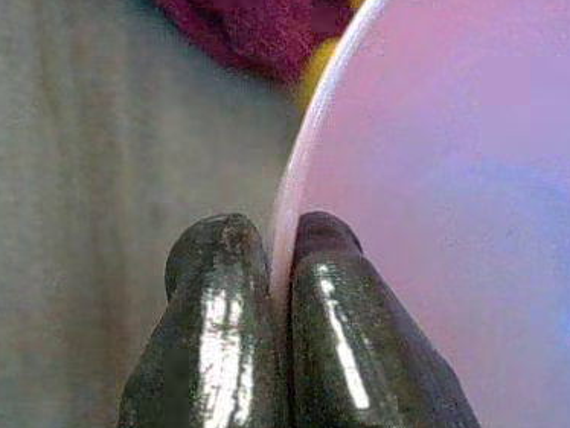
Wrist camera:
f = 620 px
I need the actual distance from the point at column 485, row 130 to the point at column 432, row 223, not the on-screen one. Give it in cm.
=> 2.3 cm
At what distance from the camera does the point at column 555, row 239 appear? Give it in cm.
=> 14.5 cm
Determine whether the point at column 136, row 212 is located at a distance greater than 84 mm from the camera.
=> yes
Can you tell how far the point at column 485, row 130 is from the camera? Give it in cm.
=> 13.4 cm
